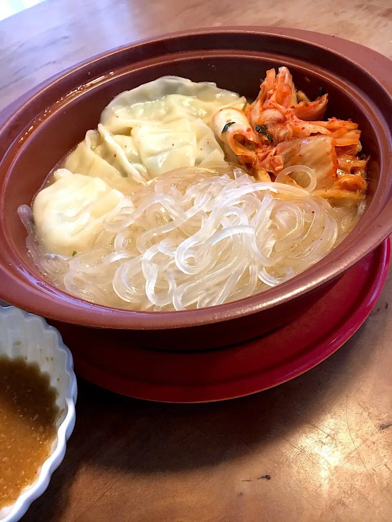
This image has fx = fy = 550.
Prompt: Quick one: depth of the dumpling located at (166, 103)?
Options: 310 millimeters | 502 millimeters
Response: 310 millimeters

